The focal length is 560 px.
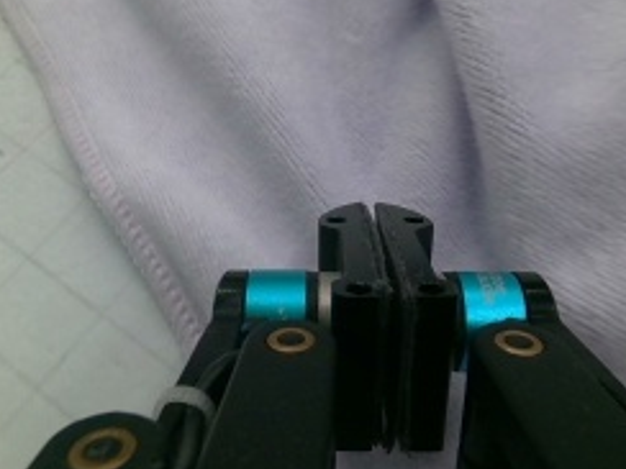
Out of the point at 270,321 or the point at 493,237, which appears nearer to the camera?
the point at 270,321

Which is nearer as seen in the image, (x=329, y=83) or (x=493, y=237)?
(x=493, y=237)

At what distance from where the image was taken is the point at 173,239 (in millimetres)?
122

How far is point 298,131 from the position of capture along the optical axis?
0.420ft

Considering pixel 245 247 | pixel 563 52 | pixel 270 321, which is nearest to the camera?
pixel 270 321

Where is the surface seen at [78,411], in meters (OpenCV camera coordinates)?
(-0.048, 0.036, 0.114)

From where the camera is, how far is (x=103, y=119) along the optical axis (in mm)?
146

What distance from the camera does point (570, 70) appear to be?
12.9 centimetres

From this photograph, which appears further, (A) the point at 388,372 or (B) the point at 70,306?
(B) the point at 70,306

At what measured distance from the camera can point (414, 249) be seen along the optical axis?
89mm

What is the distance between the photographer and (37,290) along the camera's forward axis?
12.6 centimetres

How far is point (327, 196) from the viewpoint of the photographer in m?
0.118

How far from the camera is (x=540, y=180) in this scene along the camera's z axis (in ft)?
0.365

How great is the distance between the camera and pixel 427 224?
3.79 inches

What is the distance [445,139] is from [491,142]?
0.040 feet

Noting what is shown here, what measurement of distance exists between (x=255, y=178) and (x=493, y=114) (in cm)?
5.4

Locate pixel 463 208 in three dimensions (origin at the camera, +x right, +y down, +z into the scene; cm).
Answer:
(3.2, -0.6, 12.0)

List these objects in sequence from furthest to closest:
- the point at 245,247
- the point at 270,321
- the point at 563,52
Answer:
the point at 563,52 → the point at 245,247 → the point at 270,321

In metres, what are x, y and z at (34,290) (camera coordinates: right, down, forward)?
(-0.063, 0.013, 0.126)

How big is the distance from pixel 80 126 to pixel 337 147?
6.9cm

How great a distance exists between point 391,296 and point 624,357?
45mm

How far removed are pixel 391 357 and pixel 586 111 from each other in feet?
0.240

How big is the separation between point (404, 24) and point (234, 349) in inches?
4.35
